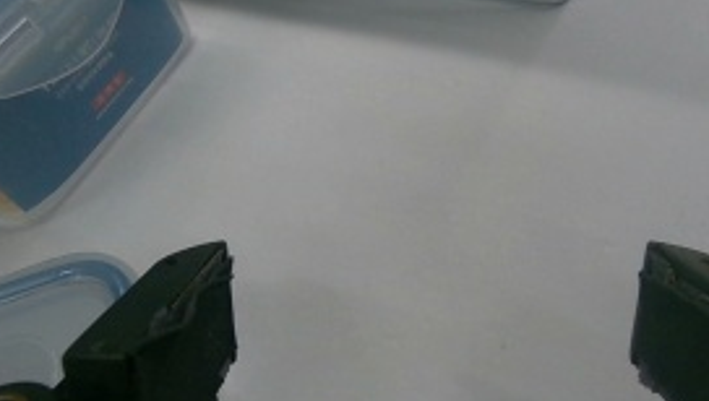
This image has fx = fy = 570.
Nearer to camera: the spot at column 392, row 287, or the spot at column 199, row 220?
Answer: spot at column 392, row 287
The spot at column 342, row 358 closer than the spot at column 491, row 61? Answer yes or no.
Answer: Yes
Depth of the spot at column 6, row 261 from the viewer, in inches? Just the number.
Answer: 8.2
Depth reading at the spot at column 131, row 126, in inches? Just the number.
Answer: 9.3
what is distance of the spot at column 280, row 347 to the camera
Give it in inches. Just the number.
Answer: 6.5
